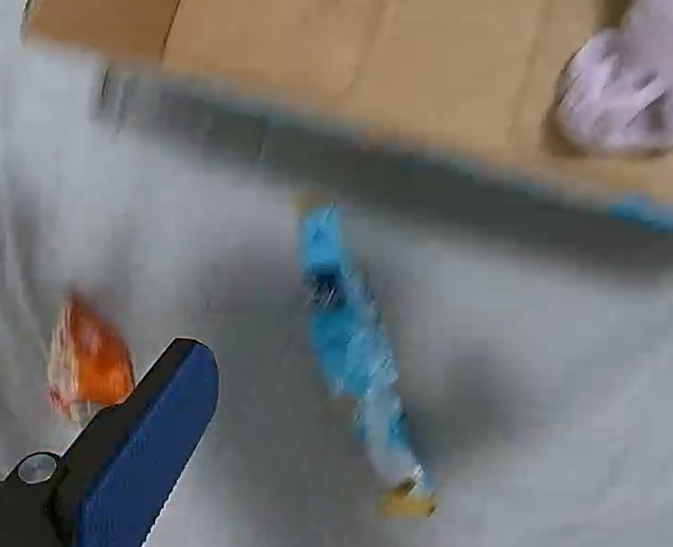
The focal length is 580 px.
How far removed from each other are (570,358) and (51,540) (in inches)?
9.10

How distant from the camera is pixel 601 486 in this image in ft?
0.811

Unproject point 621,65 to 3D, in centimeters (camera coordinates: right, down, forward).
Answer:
(10.6, -7.7, 18.7)

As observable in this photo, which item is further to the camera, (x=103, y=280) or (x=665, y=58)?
(x=103, y=280)

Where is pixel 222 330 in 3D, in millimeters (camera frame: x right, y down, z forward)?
(-60, 31, 299)

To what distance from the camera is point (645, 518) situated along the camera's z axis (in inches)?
9.53

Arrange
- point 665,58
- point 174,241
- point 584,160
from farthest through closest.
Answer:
point 174,241, point 584,160, point 665,58

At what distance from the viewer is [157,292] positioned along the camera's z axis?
0.310 meters

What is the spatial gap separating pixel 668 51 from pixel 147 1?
245 millimetres

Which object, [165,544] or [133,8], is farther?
[165,544]

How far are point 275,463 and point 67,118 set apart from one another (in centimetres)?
23.3

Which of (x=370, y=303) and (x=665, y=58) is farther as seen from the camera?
(x=370, y=303)

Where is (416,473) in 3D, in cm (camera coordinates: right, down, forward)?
(3.6, 10.0, 27.3)

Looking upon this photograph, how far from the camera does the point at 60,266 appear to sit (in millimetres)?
334

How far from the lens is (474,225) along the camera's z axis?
0.819 feet

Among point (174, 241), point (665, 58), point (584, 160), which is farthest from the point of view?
point (174, 241)

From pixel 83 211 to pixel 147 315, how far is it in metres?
0.074

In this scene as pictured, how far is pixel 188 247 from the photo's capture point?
300 millimetres

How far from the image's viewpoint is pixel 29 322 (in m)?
0.350

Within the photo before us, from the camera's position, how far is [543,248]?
241 mm

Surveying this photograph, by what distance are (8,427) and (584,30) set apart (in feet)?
1.490

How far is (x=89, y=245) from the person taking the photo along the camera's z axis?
12.73 inches

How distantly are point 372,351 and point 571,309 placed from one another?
9.3 cm
